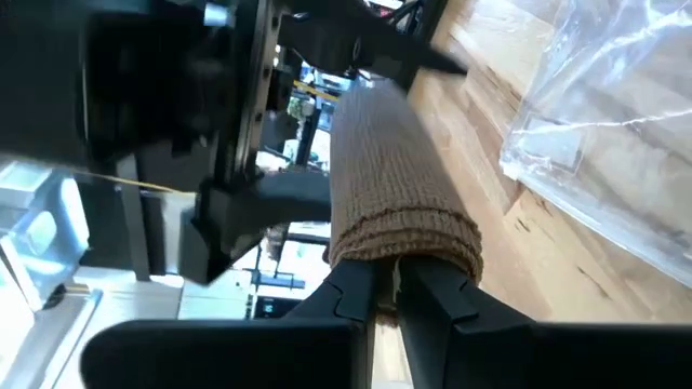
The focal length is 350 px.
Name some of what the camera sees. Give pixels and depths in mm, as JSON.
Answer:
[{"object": "rolled bandage", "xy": [390, 177], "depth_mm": 104}]

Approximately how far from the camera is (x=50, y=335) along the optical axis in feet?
10.82

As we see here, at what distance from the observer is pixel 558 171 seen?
233 mm

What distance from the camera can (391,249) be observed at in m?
0.09

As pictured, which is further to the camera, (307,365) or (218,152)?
(218,152)

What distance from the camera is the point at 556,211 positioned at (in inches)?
9.09

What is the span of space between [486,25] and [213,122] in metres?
0.32

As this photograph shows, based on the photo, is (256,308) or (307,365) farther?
(256,308)

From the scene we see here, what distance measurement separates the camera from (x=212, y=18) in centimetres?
12.7

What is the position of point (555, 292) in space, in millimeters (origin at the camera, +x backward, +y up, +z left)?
(-222, -60, -132)

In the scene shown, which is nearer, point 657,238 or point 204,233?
point 204,233

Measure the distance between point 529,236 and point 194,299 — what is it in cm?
498.5

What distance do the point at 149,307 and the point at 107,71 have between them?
17.152 ft

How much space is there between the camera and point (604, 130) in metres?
0.20

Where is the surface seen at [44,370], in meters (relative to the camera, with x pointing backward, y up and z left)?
(-3.029, -1.508, 2.665)

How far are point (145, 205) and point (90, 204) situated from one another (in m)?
0.57

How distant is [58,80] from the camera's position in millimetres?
96

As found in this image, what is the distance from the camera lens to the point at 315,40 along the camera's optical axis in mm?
462
